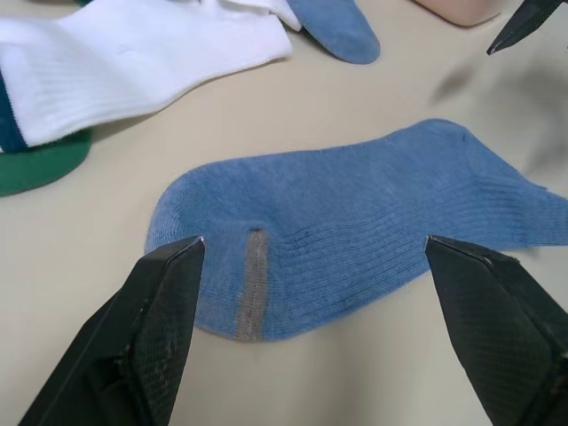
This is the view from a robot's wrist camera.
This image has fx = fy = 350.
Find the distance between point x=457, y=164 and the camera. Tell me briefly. I'd estimate 20.0 cm.
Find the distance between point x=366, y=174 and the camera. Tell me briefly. I'd estimate 17.8 cm.
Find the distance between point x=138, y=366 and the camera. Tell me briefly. I'd estimate 5.8 cm.
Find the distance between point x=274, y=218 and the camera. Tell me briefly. I'd estimate 14.6 cm.
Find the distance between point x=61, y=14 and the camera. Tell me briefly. I'd estimate 19.4 cm.
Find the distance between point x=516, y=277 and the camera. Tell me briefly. I'd estimate 6.9 cm.
